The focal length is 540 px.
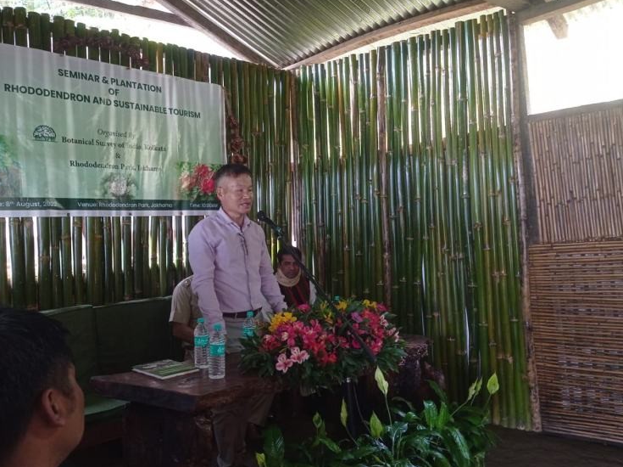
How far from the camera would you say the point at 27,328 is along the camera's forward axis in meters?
1.07

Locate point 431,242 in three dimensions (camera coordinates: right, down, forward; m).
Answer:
(0.98, 0.07, 4.49)

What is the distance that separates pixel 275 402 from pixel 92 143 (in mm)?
2451

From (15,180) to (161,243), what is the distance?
1.20m

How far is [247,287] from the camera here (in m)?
3.26

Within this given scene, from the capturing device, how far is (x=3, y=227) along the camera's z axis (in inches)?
145

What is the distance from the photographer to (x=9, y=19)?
3.75m

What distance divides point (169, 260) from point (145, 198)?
1.83 feet

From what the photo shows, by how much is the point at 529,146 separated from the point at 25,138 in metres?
3.61

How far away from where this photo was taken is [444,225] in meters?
4.42

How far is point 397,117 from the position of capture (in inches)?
186

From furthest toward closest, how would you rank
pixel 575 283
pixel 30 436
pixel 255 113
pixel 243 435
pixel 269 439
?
1. pixel 255 113
2. pixel 575 283
3. pixel 243 435
4. pixel 269 439
5. pixel 30 436

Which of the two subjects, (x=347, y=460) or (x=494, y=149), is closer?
(x=347, y=460)

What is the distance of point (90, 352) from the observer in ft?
12.3

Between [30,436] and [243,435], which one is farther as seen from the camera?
[243,435]

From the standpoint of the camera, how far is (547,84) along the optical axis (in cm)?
413

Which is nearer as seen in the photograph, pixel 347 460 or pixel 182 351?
pixel 347 460

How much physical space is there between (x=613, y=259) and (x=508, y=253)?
26.9 inches

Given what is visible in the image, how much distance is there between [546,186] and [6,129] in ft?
12.5

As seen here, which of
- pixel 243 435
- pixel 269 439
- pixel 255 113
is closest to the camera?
pixel 269 439

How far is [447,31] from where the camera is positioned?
443cm

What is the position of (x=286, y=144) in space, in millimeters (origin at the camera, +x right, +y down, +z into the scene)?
(-251, -868, 5324)

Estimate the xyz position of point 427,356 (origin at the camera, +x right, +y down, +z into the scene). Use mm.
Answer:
(925, 977, 4328)
